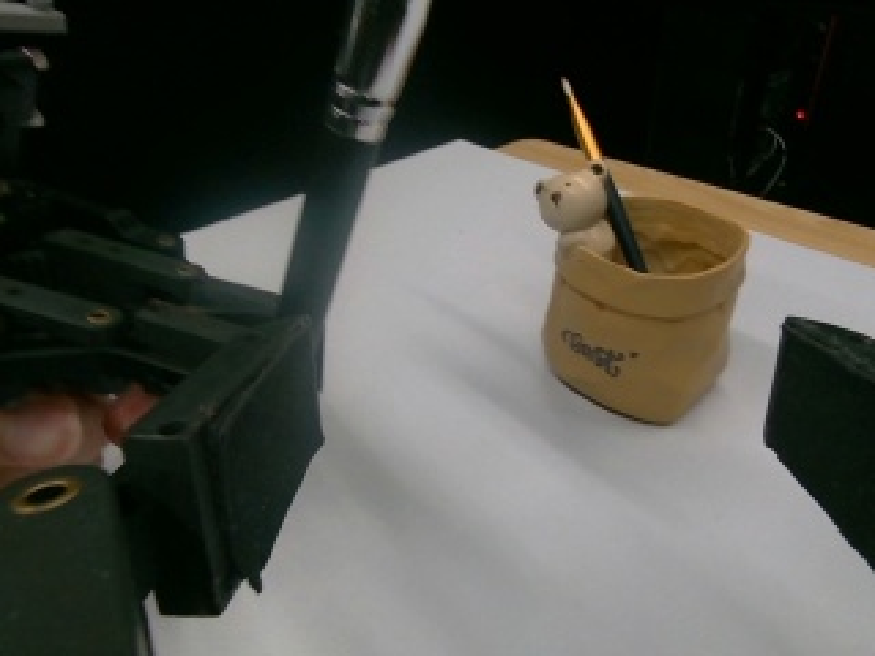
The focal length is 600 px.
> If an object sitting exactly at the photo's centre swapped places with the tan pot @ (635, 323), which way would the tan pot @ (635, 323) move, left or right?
left
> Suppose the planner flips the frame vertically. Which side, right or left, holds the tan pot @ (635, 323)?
right
